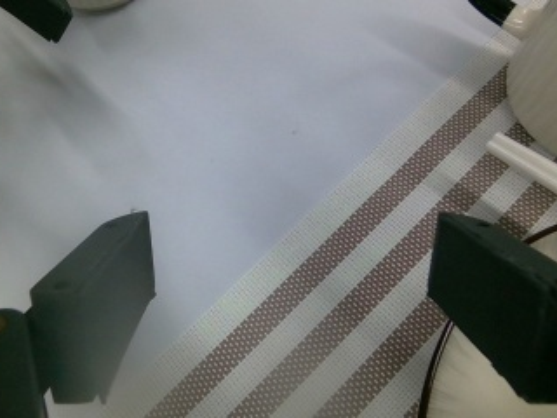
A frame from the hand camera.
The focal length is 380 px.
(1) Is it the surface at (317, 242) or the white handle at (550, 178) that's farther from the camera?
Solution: the surface at (317, 242)
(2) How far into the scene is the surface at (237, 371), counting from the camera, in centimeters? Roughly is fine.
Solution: 15 centimetres
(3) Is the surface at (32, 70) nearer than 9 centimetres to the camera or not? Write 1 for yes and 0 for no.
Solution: 0
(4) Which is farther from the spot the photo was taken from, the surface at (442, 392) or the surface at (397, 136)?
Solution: the surface at (397, 136)
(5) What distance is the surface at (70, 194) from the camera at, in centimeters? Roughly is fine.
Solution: 19 centimetres
